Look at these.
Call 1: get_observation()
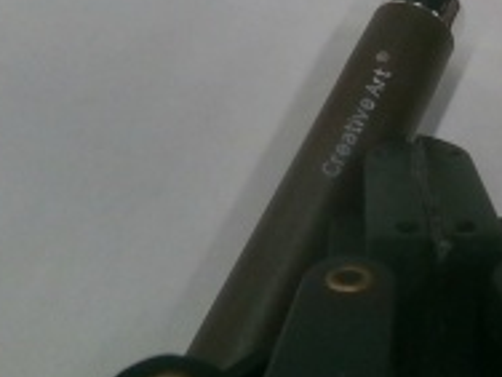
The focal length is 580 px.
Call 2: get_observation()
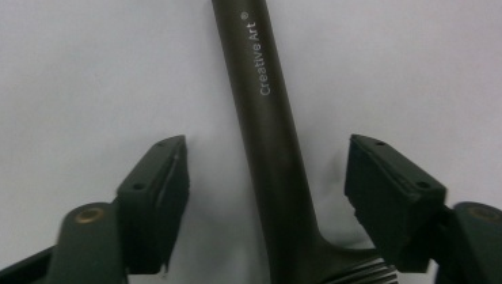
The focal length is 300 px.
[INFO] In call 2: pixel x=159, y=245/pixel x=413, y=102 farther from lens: pixel x=413, y=102
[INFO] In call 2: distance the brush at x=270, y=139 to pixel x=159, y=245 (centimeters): 5
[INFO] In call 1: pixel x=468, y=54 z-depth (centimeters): 13
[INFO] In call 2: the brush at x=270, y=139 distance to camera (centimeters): 9
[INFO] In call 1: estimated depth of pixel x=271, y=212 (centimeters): 9
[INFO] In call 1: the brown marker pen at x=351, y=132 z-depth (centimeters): 9
